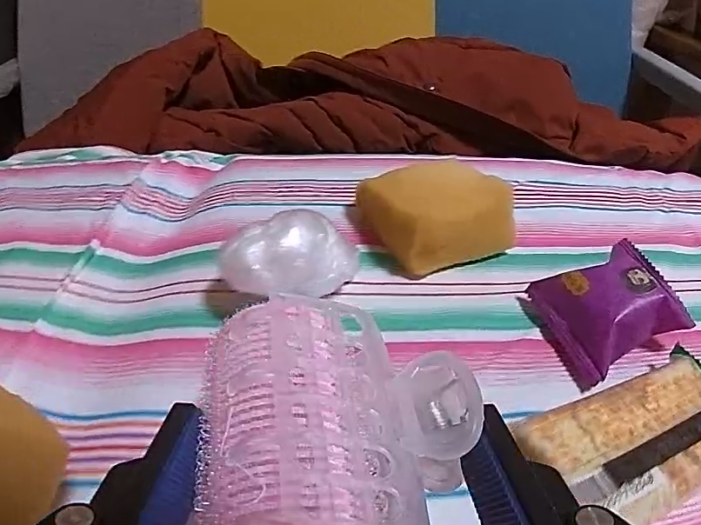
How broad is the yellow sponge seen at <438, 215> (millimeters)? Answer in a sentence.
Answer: The width across the yellow sponge seen at <438, 215> works out to 67mm.
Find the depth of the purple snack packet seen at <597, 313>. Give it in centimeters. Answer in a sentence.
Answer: From where the picture was taken, the purple snack packet seen at <597, 313> is about 18.9cm away.
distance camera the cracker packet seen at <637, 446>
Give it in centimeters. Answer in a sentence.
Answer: The cracker packet seen at <637, 446> has a depth from the camera of 14.2cm.
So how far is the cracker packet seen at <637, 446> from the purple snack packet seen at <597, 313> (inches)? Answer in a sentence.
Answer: distance from the cracker packet seen at <637, 446> to the purple snack packet seen at <597, 313> is roughly 2.4in
